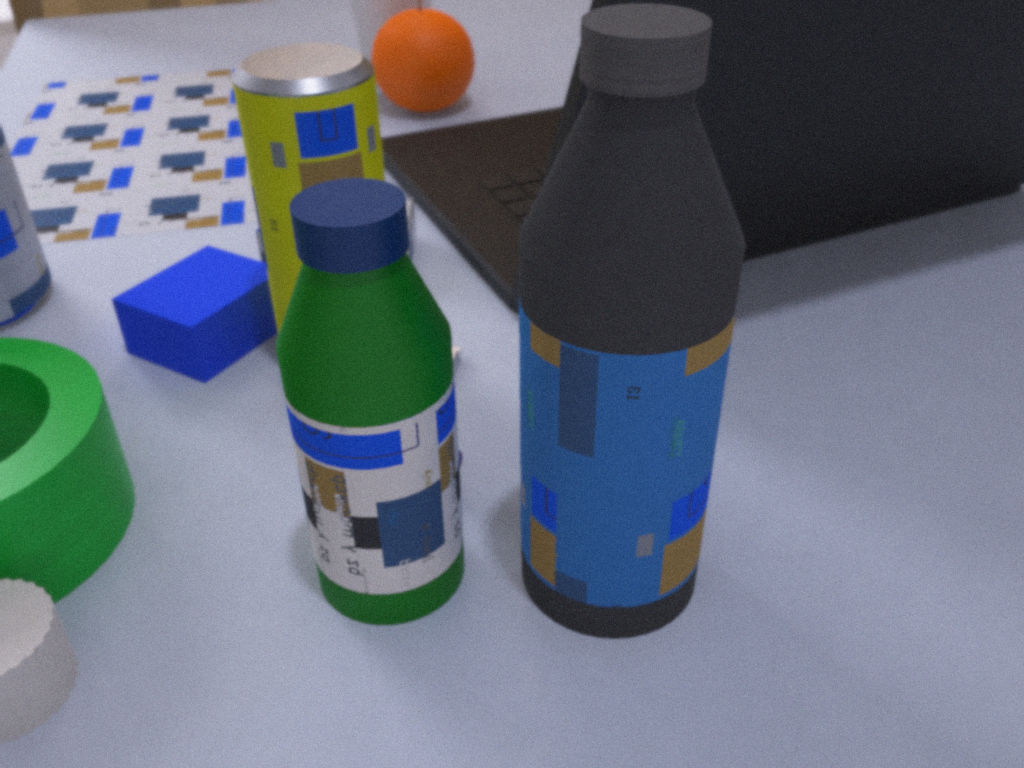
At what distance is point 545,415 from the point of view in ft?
0.86

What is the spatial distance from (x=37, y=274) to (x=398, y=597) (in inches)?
11.17

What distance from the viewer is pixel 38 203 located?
0.57 meters

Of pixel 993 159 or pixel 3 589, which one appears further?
pixel 993 159

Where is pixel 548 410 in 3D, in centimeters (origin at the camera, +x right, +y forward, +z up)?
(1.0, 25.9, -0.7)

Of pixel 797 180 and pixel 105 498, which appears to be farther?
pixel 797 180

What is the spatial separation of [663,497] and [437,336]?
0.08 metres

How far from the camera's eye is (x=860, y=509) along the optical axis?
0.35 meters

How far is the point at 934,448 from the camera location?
0.38 metres

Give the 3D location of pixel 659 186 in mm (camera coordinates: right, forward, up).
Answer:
(35, 222, 46)

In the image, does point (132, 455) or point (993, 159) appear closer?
point (132, 455)

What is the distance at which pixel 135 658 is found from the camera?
11.66 inches

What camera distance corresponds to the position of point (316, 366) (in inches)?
9.88

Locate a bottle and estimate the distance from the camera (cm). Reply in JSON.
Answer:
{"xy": [625, 332], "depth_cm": 23.3}

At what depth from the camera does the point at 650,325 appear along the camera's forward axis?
0.761 feet

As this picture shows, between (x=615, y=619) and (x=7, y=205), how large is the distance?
1.114 feet

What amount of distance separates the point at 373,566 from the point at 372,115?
173 millimetres

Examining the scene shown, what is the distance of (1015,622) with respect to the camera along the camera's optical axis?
0.30 m
